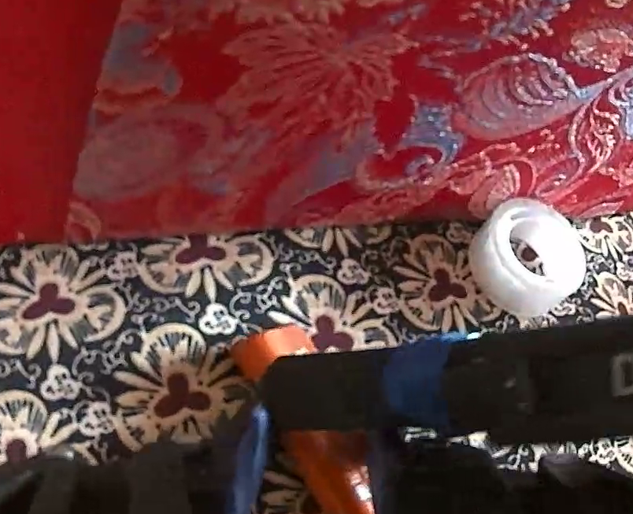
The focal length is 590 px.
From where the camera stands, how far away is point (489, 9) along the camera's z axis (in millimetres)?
122

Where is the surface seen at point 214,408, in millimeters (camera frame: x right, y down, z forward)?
(-29, 42, 159)

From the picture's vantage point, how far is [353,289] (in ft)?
0.631

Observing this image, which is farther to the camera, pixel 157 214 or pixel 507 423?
pixel 157 214

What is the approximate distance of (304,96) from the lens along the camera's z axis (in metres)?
0.138

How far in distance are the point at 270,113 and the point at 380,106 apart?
0.029 m

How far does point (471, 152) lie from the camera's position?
0.176 m

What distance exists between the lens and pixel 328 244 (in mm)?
198

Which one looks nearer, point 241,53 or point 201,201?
point 241,53

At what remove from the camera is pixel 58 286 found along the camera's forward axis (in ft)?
0.532

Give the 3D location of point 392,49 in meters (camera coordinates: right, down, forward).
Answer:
(0.017, -0.048, 0.129)

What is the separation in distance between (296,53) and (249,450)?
85 mm

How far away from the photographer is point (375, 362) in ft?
0.385

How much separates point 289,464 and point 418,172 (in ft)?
0.315

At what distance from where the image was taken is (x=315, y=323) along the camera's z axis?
0.182 m

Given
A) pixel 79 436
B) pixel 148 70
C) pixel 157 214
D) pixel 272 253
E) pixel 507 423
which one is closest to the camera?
pixel 507 423

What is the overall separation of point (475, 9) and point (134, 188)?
9.8cm

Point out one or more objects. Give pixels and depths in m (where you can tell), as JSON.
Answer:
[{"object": "clear tape roll", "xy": [527, 255]}, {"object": "red box", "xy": [343, 64], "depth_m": 0.131}, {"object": "orange tube", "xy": [327, 469], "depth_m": 0.146}]
